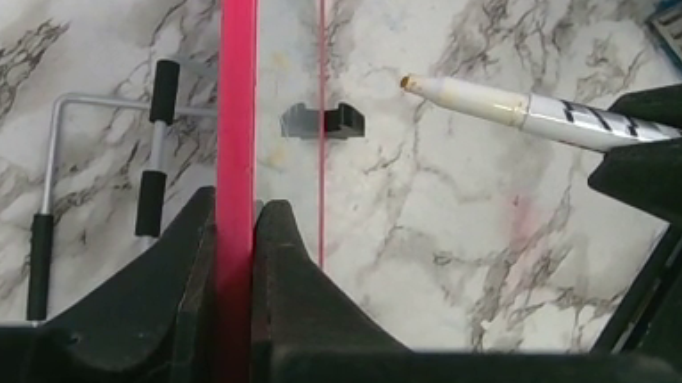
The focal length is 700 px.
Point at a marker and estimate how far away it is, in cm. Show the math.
Position in the image: (554, 120)
Endpoints: (403, 81), (645, 142)
Apparent size = sqrt((645 - 403)^2 + (142 - 81)^2) = 250 px
Real size ≈ 5.7 cm
Depth = focal length * real size / apparent size = 700 * 5.7 / 250 = 16.0 cm
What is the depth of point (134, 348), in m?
0.072
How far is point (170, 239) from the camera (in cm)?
11.6
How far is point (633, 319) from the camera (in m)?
0.475
